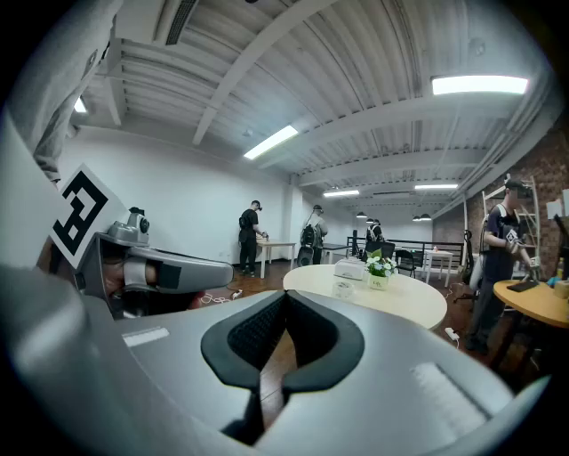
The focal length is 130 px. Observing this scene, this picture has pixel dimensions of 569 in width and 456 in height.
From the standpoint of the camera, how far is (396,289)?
1.962 feet

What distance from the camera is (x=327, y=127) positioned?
77.09 inches

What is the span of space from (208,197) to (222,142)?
1.337 meters

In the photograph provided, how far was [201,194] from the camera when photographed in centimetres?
249.2

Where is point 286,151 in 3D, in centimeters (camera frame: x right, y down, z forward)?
(-2.3, -154.7, 264.5)

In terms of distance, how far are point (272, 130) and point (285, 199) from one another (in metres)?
2.272

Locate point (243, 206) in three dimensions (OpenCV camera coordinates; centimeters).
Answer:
(-111.9, -45.6, 323.3)

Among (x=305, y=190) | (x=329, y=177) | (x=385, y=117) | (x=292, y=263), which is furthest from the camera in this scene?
(x=305, y=190)

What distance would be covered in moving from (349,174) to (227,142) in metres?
3.136

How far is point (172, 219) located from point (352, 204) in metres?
5.832

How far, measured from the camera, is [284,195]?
4.232m

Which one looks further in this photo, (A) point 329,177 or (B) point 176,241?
(A) point 329,177

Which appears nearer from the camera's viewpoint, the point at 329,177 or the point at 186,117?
the point at 186,117

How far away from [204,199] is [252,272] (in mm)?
1837

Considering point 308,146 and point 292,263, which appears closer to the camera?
point 308,146

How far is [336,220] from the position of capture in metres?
5.359

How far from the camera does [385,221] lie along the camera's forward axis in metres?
4.444

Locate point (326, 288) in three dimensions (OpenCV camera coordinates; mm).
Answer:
(213, 349, 674)

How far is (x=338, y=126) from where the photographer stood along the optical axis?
182.7cm

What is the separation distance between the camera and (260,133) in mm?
2378

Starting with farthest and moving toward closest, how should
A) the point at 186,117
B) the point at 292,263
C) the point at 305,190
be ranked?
the point at 305,190 > the point at 292,263 > the point at 186,117

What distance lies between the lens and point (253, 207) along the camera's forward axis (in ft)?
9.118

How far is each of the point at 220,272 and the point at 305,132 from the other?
2875 mm
